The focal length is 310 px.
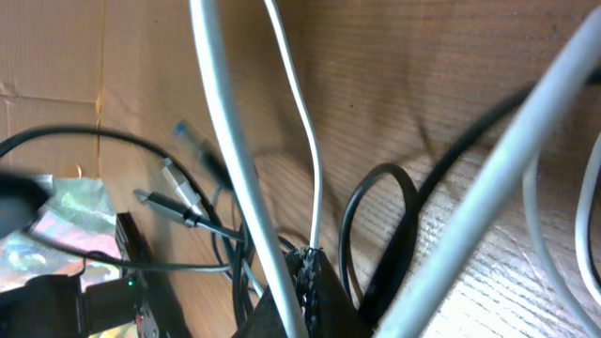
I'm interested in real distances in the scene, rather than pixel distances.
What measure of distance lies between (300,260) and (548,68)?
106mm

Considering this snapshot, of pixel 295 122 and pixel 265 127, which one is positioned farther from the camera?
pixel 265 127

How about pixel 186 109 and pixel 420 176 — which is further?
pixel 186 109

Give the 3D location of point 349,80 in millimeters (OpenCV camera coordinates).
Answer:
(29, -48, 168)

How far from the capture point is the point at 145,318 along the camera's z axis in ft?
1.283

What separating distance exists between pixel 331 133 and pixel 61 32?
843mm

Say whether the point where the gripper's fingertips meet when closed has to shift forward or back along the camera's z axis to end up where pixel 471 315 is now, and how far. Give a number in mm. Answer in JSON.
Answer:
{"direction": "forward", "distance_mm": 28}

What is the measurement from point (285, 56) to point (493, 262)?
16.5 cm

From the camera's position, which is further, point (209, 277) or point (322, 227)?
point (209, 277)

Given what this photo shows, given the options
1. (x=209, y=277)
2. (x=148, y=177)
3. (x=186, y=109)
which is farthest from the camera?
(x=148, y=177)

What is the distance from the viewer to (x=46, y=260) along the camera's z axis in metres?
0.883

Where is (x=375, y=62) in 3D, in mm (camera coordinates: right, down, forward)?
(40, -54, 155)

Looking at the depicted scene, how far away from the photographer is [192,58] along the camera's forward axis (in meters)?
0.329

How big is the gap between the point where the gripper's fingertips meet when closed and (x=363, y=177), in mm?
82

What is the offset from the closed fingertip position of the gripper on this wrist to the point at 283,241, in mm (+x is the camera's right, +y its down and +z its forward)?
(-10, 17, 117)

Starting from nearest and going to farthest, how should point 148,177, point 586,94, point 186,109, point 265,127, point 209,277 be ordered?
point 586,94
point 265,127
point 209,277
point 186,109
point 148,177

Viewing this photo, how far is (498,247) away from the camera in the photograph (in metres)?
0.116

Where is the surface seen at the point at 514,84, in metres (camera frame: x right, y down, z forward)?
(0.079, -0.031, 0.111)

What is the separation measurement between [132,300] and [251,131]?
331 millimetres

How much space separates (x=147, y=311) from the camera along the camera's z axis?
0.389 metres

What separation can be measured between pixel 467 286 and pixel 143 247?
1.658 feet

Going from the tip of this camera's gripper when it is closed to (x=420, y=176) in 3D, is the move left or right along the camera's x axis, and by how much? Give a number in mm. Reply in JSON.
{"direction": "right", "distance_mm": 56}

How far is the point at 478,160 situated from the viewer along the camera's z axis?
120mm

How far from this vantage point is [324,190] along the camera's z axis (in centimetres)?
18.4

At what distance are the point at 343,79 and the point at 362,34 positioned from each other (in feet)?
0.083

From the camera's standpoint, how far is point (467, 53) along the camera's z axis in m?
0.122

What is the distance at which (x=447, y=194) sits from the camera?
130 mm
